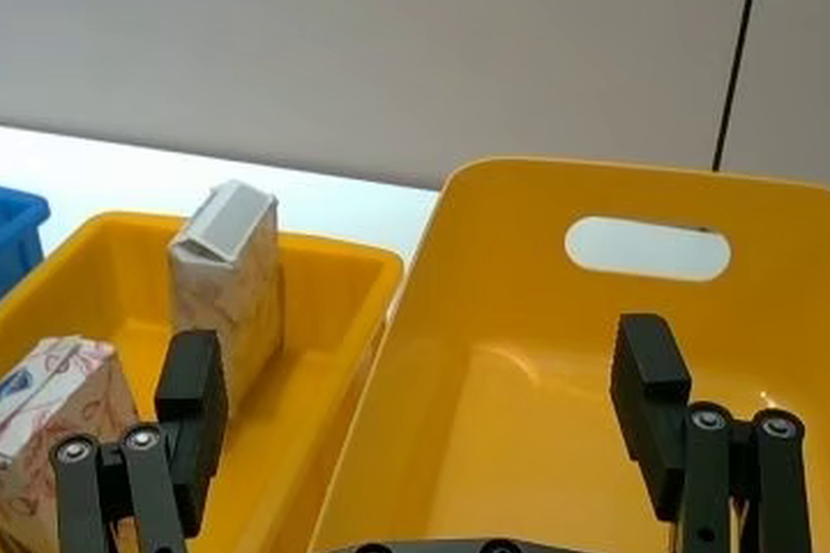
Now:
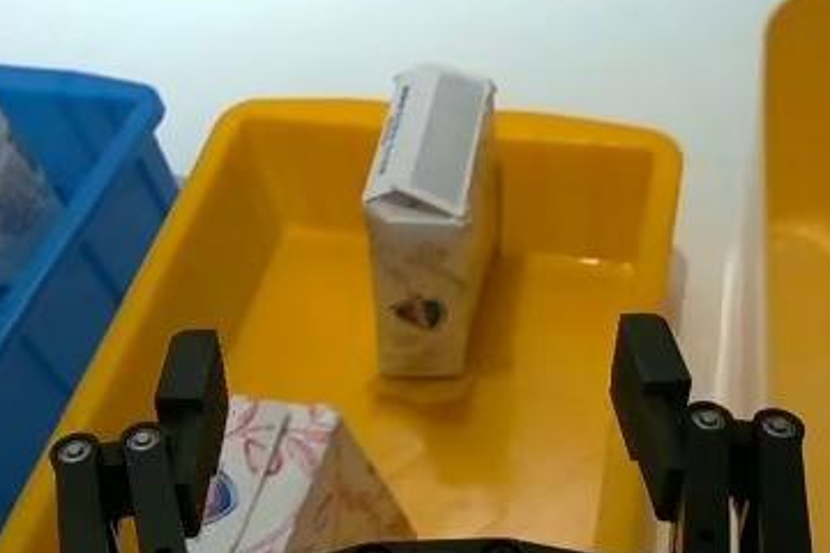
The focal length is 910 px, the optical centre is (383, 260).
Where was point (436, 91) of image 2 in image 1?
[234, 193]
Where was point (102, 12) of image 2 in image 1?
[20, 176]
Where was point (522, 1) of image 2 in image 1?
[345, 202]
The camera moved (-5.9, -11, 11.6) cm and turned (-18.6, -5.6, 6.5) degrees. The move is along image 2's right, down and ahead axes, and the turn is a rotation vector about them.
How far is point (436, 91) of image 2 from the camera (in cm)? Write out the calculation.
Match in image 1: (234, 193)
Lens distortion: small
Without the rotation = (234, 193) rotated by (18.6, 5.6, -6.5) degrees = (292, -105)
Parallax in y = -105 - 91 = -196 px
Pixels from centre = -105 - 260 = -365 px
Depth = (focal length * move down - pixels from centre * move ahead) / parallax = (910 * (-11) - (-365) * 11.6) / (-196) = (-10010 - (-4234)) / (-196) = -5776 / (-196) = 29.5 cm
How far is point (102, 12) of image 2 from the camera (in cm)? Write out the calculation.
Match in image 1: (20, 176)
Lens distortion: small
Without the rotation = (20, 176) rotated by (18.6, 5.6, -6.5) degrees = (71, -93)
Parallax in y = -93 - 12 = -105 px
Pixels from centre = -93 - 260 = -353 px
Depth = (focal length * move down - pixels from centre * move ahead) / parallax = (910 * (-11) - (-353) * 11.6) / (-105) = (-10010 - (-4094.8)) / (-105) = -5915.2 / (-105) = 56.3 cm
